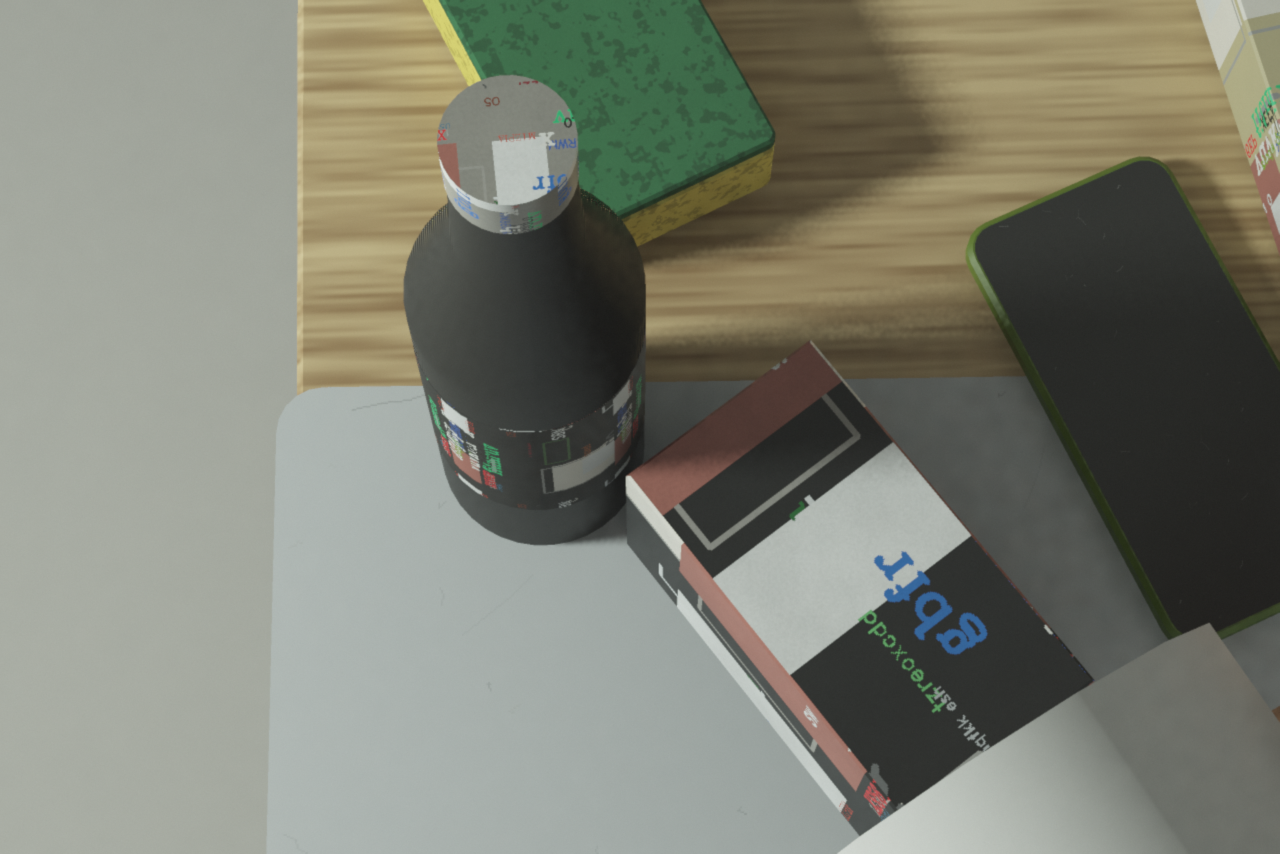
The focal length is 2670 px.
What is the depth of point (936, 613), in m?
0.700
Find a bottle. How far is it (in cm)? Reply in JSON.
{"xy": [527, 321], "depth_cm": 62.4}
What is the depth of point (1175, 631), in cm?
76.6
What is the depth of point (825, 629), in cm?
69.9
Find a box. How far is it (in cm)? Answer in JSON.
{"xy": [842, 590], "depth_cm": 70.2}
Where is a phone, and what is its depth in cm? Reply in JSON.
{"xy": [1149, 385], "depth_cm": 78.7}
